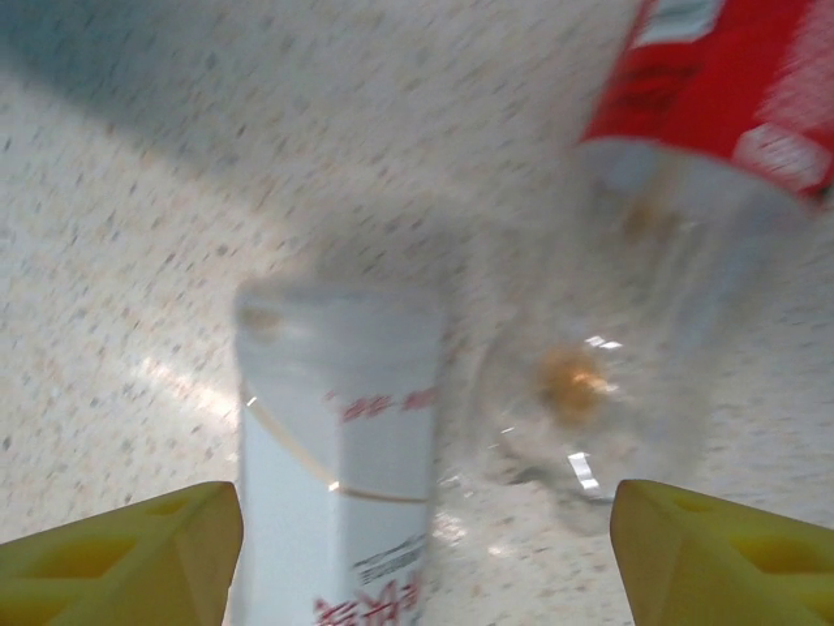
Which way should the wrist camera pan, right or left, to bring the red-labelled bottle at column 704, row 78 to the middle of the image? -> right
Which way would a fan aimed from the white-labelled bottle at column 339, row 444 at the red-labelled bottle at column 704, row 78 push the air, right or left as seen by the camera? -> right
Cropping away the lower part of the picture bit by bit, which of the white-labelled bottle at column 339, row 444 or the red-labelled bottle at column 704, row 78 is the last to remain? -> the red-labelled bottle
